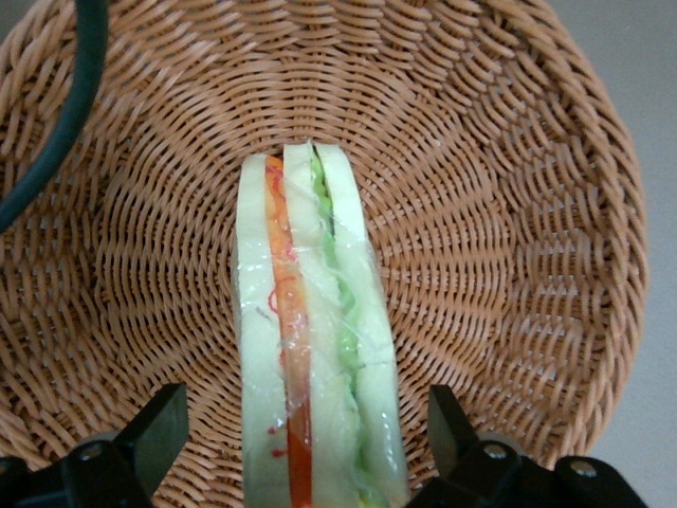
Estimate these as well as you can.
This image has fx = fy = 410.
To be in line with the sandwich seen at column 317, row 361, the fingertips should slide 0.5 cm to the right.
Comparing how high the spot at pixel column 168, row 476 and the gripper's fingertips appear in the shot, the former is lower.
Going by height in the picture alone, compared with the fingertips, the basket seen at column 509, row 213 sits higher.
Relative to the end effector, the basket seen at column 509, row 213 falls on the right.
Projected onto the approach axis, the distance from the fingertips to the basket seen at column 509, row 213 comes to 5.9 cm.
